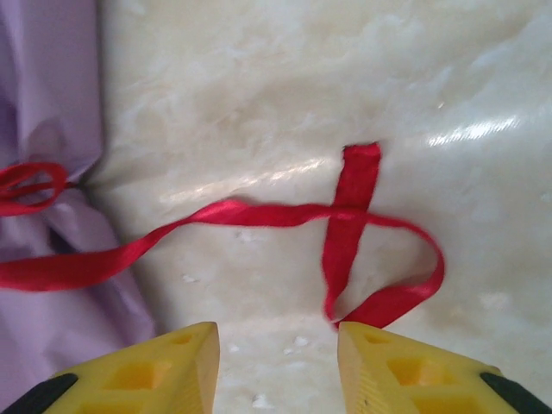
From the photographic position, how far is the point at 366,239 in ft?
0.61

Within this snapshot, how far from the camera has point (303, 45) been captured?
0.17 meters

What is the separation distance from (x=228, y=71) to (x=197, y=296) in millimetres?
141

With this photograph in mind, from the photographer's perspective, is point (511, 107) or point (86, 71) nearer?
point (511, 107)

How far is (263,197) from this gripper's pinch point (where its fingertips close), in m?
0.11

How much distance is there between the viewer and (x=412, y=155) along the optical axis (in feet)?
0.56

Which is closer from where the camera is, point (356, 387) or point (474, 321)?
point (356, 387)

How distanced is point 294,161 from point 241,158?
0.102 feet

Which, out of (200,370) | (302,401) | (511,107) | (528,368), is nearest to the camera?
(200,370)

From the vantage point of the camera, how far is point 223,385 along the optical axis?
233 mm

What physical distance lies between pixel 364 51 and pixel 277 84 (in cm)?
4.7

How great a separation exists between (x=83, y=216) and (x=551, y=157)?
0.25m

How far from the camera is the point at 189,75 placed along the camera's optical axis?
7.63 inches

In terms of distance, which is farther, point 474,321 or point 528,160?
point 474,321

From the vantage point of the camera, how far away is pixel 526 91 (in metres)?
0.15

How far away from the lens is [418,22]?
6.26 inches

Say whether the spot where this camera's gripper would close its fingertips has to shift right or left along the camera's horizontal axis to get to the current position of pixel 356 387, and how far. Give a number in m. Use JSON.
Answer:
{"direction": "right", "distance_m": 0.017}

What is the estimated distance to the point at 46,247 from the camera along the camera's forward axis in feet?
0.61

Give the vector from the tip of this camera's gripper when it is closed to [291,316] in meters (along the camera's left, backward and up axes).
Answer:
(-0.009, -0.115, -0.030)

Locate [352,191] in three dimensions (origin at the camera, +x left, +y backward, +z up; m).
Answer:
(-0.041, -0.182, 0.010)

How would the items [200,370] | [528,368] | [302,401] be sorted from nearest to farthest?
[200,370] < [528,368] < [302,401]

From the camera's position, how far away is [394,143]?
0.17 m

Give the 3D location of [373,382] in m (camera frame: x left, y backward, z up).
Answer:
(-0.018, -0.064, -0.032)

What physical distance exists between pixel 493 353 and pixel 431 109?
0.13m

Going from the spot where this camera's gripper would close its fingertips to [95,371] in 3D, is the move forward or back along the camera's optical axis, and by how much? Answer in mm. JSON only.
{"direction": "back", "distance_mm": 28}

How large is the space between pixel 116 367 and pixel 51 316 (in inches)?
5.76

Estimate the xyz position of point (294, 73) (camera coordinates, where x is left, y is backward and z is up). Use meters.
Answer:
(-0.010, -0.179, 0.072)
